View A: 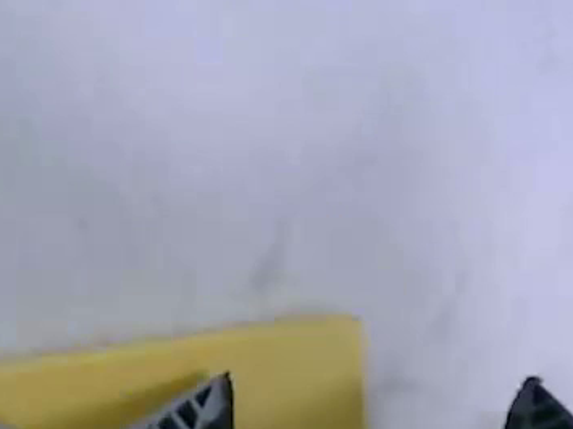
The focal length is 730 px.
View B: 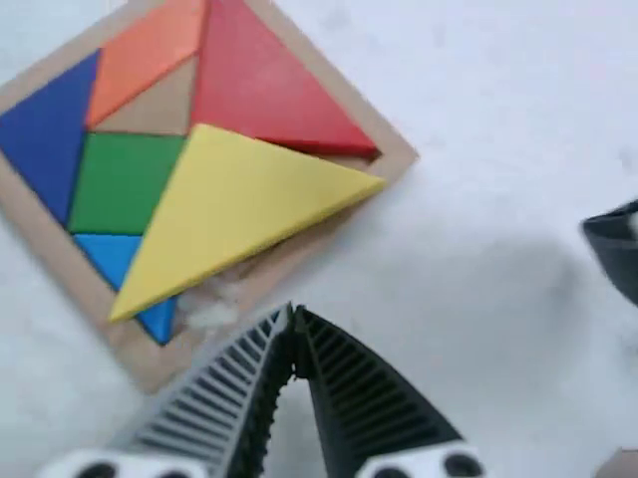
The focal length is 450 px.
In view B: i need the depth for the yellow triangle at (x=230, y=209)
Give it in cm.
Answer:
15.6 cm
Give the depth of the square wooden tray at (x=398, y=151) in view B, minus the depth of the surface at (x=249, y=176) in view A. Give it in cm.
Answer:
2.2 cm
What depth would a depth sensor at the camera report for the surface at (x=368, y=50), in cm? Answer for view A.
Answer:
15.8 cm
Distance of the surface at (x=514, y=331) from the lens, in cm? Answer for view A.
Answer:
16.8 cm
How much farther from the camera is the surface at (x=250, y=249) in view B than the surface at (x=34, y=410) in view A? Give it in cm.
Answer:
2.5 cm
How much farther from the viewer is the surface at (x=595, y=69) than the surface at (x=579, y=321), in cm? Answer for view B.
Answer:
2.5 cm
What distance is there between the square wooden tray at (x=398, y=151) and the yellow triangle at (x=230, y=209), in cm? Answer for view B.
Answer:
6.5 cm
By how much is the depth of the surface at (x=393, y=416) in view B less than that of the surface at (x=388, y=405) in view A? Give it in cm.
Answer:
6.6 cm
